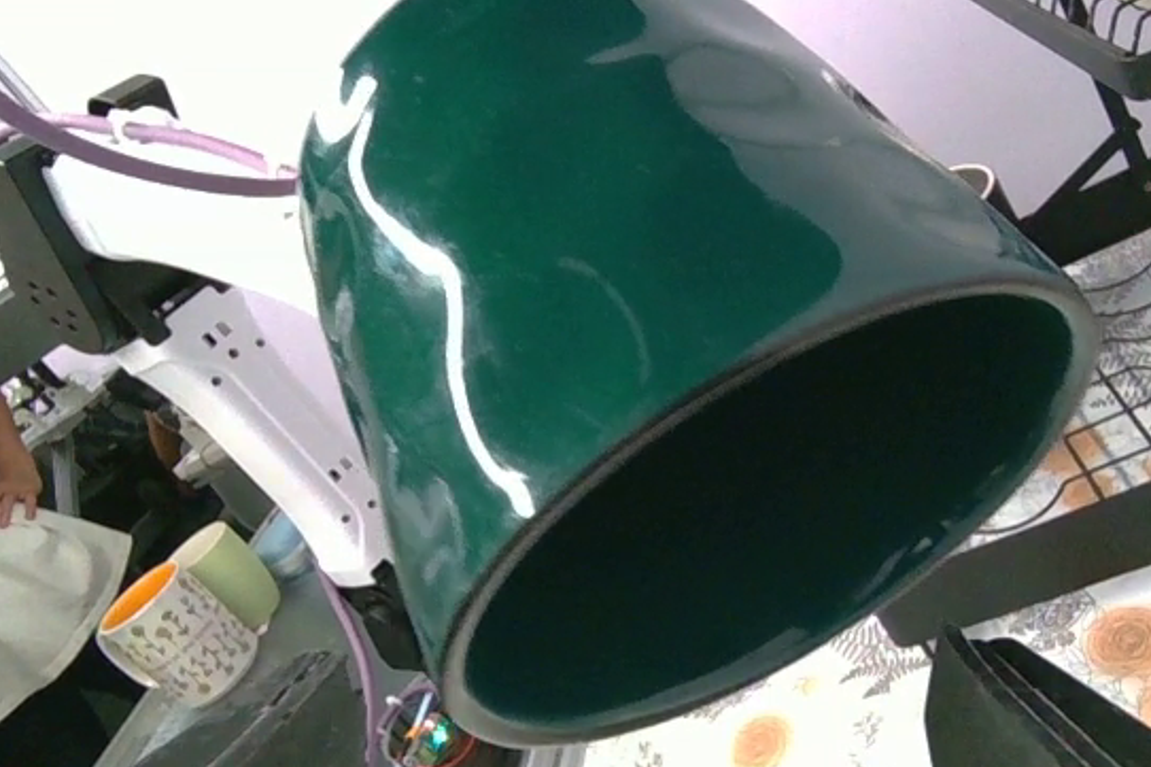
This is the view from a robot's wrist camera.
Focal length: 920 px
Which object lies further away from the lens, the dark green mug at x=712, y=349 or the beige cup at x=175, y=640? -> The beige cup is more distant.
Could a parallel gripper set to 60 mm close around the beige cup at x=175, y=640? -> no
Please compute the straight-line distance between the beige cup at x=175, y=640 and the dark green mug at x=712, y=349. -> It's about 93 cm.
